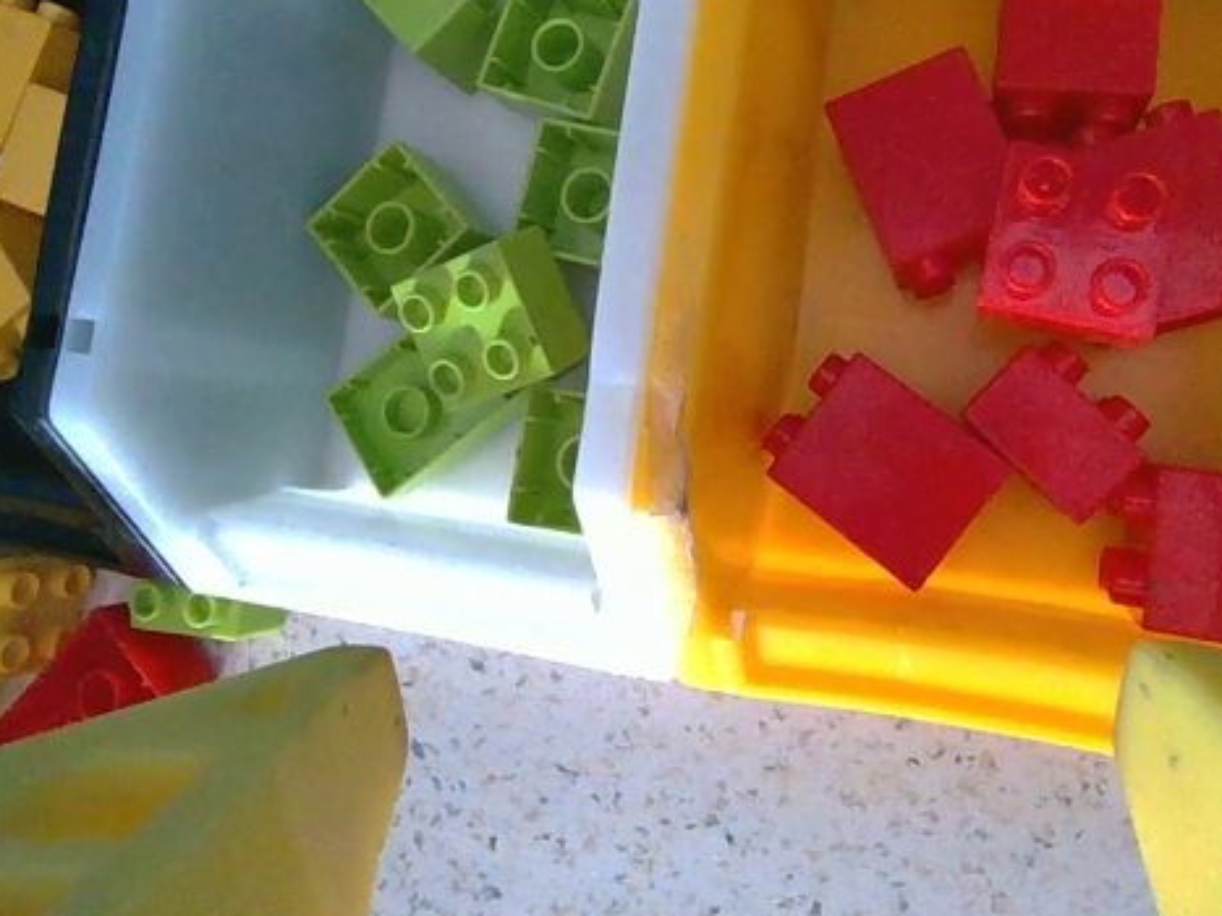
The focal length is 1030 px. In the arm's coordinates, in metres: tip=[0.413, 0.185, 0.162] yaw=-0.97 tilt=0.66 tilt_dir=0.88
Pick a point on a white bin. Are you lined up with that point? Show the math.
White bin: pixel (244, 71)
Going straight down, the gripper lands at: (878, 587)
Error right in the picture ≈ -0.137 m
Error up in the picture ≈ 0.113 m
Picture right, in the arm's axes = (cos(yaw), sin(yaw)) = (cos(-0.97), sin(-0.97)) = (0.565, -0.825)
Picture up, in the arm's axes = (-sin(yaw), cos(yaw)) = (0.825, 0.565)
Move = error right * picture right + error up * picture up = -0.137 * (0.565, -0.825) + 0.113 * (0.825, 0.565) = (0.016, 0.177) m
New position = tip + move = (0.413, 0.185) + (0.016, 0.177) = (0.429, 0.362) m
Distance to move = sqrt(0.016^2 + 0.177^2) = 0.178 m
Lined up (within 0.02 m)? 0.178 >= 0.02, so no
